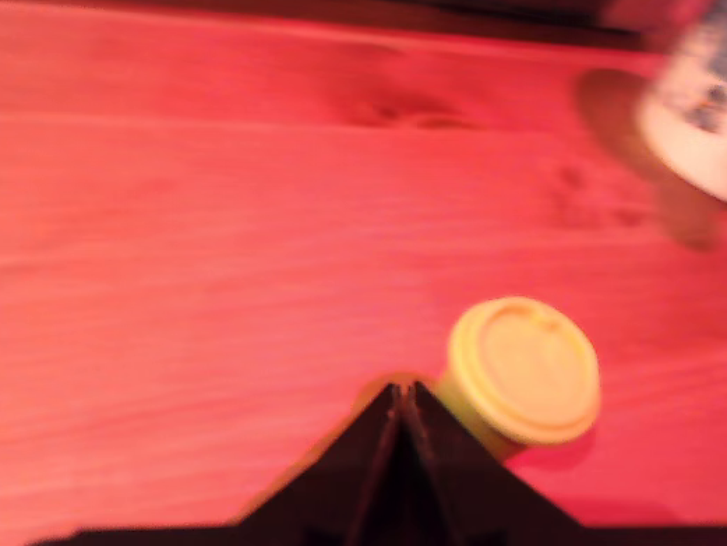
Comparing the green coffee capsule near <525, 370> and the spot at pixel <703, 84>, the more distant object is the spot at pixel <703, 84>.
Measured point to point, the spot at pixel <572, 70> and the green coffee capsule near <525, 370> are 20.3 centimeters apart.
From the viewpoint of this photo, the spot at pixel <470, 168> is 20.7 centimeters away.
